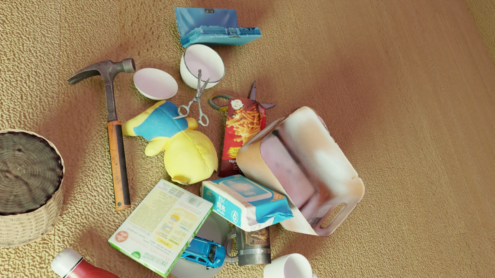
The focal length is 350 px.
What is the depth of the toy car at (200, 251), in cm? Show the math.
Edge pixels: (187, 247), (224, 260)
Physical size parallel to the image plane ~ 8.1 cm
Size in pixels = sqrt((224 - 187)**2 + (260 - 247)**2) = 39 px
Distance = focal length * physical size / size in pixels = 350 * 8.1 / 39 = 72.7 cm
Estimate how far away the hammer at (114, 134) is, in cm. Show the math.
Edge pixels: (80, 69), (130, 206)
Physical size parallel to the image plane ~ 29.9 cm
Size in pixels = sqrt((130 - 80)**2 + (206 - 69)**2) = 146 px
Distance = focal length * physical size / size in pixels = 350 * 29.9 / 146 = 71.7 cm
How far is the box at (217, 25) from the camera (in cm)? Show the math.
Edge pixels: (179, 31), (258, 27)
Physical size parallel to the image plane ~ 21.8 cm
Size in pixels = sqrt((258 - 179)**2 + (31 - 27)**2) = 79 px
Distance = focal length * physical size / size in pixels = 350 * 21.8 / 79 = 96.6 cm
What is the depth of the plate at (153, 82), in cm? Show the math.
Edge pixels: (133, 76), (177, 91)
Physical size parallel to the image plane ~ 11.1 cm
Size in pixels = sqrt((177 - 133)**2 + (91 - 76)**2) = 46 px
Distance = focal length * physical size / size in pixels = 350 * 11.1 / 46 = 84.5 cm
